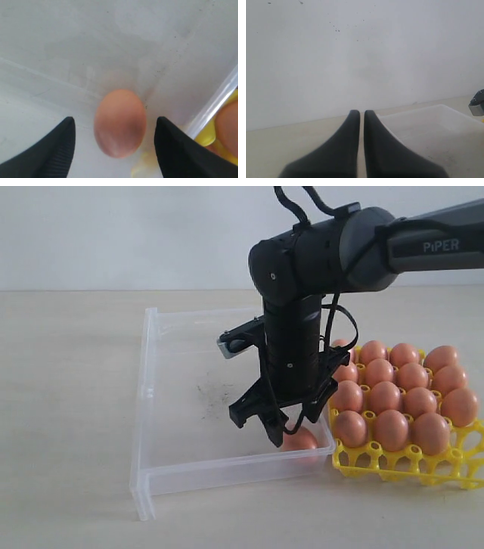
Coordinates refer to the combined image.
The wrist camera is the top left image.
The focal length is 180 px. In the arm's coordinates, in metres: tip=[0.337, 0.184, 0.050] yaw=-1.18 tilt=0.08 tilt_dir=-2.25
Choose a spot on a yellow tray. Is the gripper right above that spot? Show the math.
Yellow tray: at (208, 135)
Where the gripper would land: (117, 129)
Gap right in the image ≈ 0.064 m
Gap up in the image ≈ -0.007 m
Image right, in the arm's axes = (cos(yaw), sin(yaw)) = (cos(-1.18), sin(-1.18)) = (0.381, -0.925)
Image up, in the arm's axes = (-sin(yaw), cos(yaw)) = (0.925, 0.381)
Move = gap right * image right + gap up * image up = 0.064 * (0.381, -0.925) + (-0.007) * (0.925, 0.381) = (0.018, -0.062) m
Target = tip + move = (0.337, 0.184) + (0.018, -0.062) = (0.355, 0.122) m
Length of the move = sqrt(0.018^2 + (-0.062)^2) = 0.065 m
Lined up (within 0.02 m)? 0.065 >= 0.02, so no
